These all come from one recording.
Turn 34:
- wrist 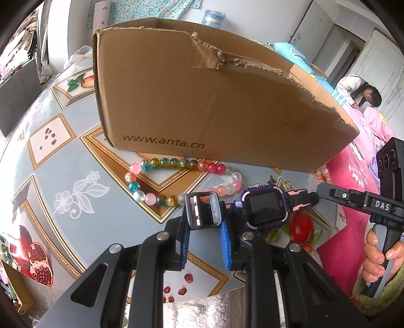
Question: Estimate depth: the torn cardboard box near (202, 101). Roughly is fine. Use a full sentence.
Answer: Along the camera's viewing axis, the torn cardboard box near (202, 101) is 10cm out.

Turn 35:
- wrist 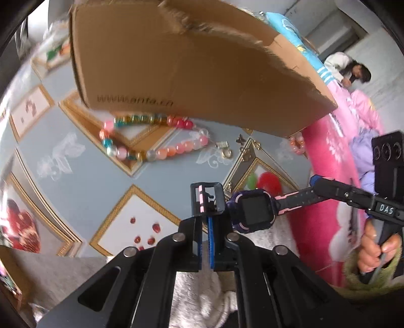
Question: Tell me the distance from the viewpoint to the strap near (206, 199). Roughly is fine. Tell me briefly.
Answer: The strap near (206, 199) is at a depth of 10cm.

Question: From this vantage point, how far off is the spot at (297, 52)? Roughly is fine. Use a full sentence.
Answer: From the viewpoint of this photo, the spot at (297, 52) is 18cm away.

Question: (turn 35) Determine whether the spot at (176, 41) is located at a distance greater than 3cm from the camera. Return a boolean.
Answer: true

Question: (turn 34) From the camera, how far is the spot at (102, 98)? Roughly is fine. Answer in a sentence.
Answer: The camera's distance to the spot at (102, 98) comes out to 9cm.

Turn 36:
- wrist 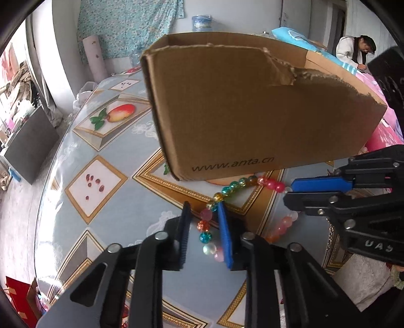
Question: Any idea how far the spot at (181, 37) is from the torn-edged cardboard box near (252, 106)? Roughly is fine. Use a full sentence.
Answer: From the spot at (181, 37) to the torn-edged cardboard box near (252, 106) it is 22cm.

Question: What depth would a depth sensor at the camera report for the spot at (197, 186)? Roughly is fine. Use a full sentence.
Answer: The spot at (197, 186) has a depth from the camera of 15cm.

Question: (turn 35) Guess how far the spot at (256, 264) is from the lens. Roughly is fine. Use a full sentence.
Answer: The distance from the camera to the spot at (256, 264) is 6cm.

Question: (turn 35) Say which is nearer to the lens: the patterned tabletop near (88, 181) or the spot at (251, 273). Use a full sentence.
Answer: Of the patterned tabletop near (88, 181) and the spot at (251, 273), the lower depth value goes to the spot at (251, 273).

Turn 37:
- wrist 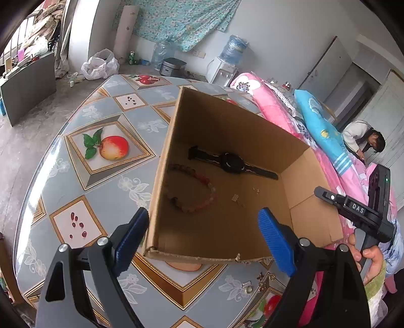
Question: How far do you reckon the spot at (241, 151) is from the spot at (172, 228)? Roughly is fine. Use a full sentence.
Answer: As the crow flies, the spot at (241, 151) to the spot at (172, 228) is 20cm.

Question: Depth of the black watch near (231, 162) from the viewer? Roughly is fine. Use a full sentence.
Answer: Seen from the camera, the black watch near (231, 162) lies at a depth of 28cm.

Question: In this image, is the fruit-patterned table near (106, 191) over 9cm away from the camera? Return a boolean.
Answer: true

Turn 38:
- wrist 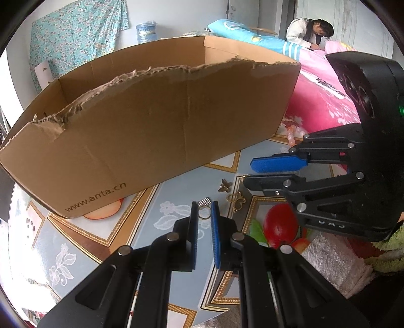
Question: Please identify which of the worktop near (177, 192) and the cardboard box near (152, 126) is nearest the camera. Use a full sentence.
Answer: Out of the worktop near (177, 192) and the cardboard box near (152, 126), closest to the camera is the cardboard box.

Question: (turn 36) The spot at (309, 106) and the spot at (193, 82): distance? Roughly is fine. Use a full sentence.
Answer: As the crow flies, the spot at (309, 106) to the spot at (193, 82) is 8cm.

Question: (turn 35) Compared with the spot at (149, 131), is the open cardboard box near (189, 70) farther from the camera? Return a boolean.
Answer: false

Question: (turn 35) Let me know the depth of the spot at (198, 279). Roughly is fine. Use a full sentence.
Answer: The camera sees the spot at (198, 279) at a depth of 13cm.

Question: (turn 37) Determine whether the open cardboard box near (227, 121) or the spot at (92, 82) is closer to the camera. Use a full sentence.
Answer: Between the open cardboard box near (227, 121) and the spot at (92, 82), the one more in the foreground is the open cardboard box near (227, 121).

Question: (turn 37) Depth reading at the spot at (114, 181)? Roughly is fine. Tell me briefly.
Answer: The spot at (114, 181) is at a depth of 20cm.

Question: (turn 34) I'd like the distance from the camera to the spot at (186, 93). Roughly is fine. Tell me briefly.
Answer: Measured from the camera, the spot at (186, 93) is 10cm away.

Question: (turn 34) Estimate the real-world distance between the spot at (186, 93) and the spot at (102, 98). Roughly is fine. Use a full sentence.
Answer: The Euclidean distance from the spot at (186, 93) to the spot at (102, 98) measures 7cm.

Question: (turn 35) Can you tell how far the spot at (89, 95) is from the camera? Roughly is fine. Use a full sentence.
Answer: The distance between the lens and the spot at (89, 95) is 11cm.

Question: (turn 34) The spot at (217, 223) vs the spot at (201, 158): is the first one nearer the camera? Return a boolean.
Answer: true

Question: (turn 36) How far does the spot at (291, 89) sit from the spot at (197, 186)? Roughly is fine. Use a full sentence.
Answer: The distance separating the spot at (197, 186) and the spot at (291, 89) is roughly 12cm.

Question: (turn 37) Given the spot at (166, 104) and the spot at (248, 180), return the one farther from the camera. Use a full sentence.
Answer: Of the spot at (166, 104) and the spot at (248, 180), the camera is farther from the spot at (166, 104).

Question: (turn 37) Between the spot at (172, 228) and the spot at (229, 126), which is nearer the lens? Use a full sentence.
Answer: Between the spot at (229, 126) and the spot at (172, 228), the one closer to the camera is the spot at (172, 228).

